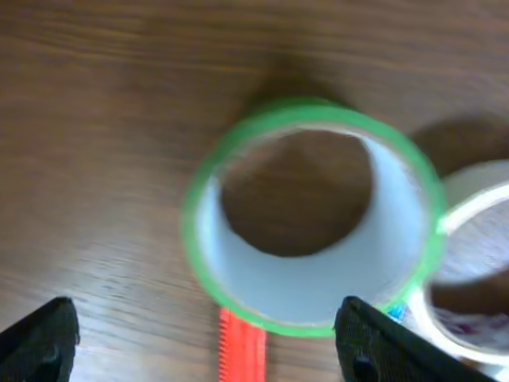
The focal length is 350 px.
Question: Measuring in pixels up from the bottom edge of the photo, is the green tape roll at pixel (381, 261) at a greater height than the white tape roll at pixel (498, 180)?
Answer: no

Question: After a quarter turn clockwise of the image, which of the green tape roll at pixel (381, 261) or the white tape roll at pixel (498, 180) lies closer to the left edge?
Answer: the green tape roll

Question: With pixel x growing to the right, is the x of the white tape roll at pixel (498, 180) minus the x of the green tape roll at pixel (381, 261) positive or negative?
Answer: positive

Question: Suppose a robot drags the white tape roll at pixel (498, 180) a little to the left. Relative to the image, is that toward the centre or away from the centre?
Answer: toward the centre

